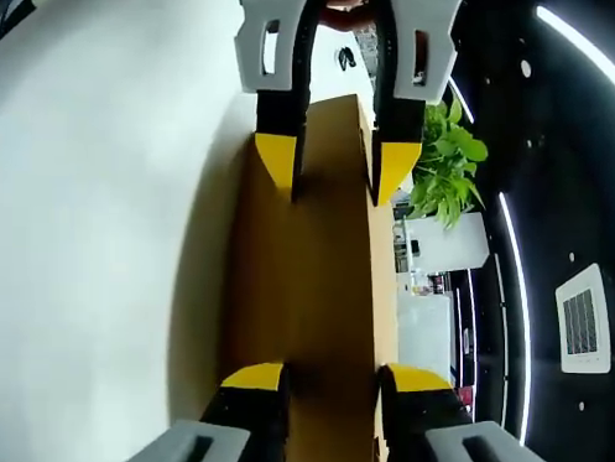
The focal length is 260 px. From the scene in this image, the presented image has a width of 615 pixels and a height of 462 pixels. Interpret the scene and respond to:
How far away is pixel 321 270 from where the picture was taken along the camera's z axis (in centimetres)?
13.7

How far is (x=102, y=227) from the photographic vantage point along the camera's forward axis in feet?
0.307

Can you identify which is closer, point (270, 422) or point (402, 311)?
point (270, 422)

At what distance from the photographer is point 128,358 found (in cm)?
9.2

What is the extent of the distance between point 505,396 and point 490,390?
64.8cm

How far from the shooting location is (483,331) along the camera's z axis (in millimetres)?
4708

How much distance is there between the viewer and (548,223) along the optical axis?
244.1 cm

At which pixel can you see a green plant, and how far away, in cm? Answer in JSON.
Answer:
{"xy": [446, 175], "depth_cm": 59.0}

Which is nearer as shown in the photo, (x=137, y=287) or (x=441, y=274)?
(x=137, y=287)

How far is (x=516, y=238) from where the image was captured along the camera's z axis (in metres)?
3.455

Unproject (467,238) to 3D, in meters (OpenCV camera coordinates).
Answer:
(3.538, 0.122, 5.045)

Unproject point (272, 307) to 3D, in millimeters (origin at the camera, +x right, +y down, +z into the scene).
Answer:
(-20, 43, 141)

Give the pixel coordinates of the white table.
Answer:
[84,231]

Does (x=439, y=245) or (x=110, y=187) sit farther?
(x=439, y=245)

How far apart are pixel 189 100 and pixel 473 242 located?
613.3 centimetres

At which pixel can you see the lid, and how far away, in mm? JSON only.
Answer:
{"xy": [313, 280], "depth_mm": 137}

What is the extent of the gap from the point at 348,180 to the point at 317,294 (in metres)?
0.068

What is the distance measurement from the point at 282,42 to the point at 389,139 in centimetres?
7.2

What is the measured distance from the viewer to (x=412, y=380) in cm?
8.4

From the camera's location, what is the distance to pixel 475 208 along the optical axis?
511.2 cm
